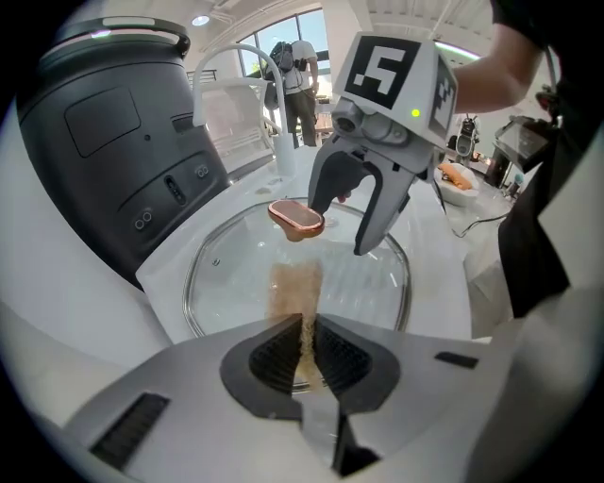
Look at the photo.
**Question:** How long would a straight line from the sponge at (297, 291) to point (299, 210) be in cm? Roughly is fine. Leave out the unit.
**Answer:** 8

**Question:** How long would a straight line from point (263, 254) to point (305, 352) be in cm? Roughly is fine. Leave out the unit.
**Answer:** 17

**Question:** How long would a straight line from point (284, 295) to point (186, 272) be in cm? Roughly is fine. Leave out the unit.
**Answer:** 18

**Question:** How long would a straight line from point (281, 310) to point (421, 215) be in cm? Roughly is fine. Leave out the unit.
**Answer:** 30

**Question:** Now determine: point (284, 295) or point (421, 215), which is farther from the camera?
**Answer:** point (421, 215)

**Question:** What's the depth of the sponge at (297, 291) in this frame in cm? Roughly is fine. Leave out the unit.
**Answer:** 12

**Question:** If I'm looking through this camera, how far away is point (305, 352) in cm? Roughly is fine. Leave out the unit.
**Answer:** 9

